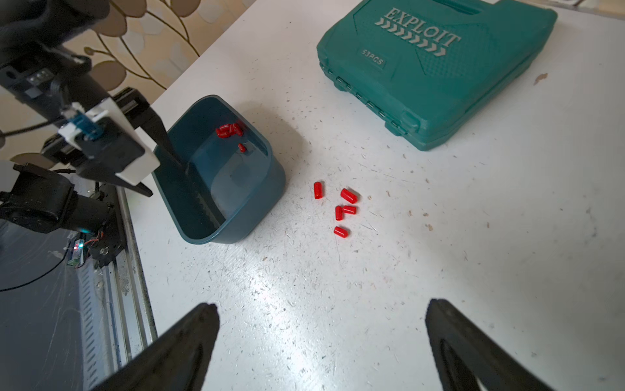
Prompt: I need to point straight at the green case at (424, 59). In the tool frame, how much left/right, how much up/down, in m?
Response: The gripper should go 0.128 metres right and 0.104 metres up.

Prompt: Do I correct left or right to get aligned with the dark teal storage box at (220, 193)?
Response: I'm going with left.

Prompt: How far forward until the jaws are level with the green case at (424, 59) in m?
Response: Around 0.244 metres to go.

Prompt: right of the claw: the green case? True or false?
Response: True

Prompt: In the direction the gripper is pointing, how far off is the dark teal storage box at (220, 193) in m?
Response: 0.273 metres ahead.

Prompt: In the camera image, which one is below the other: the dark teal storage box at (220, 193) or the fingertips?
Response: In the camera image, the fingertips are below the dark teal storage box at (220, 193).

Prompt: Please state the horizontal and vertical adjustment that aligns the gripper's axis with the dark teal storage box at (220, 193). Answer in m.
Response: Go 0.170 metres left and 0.083 metres down.

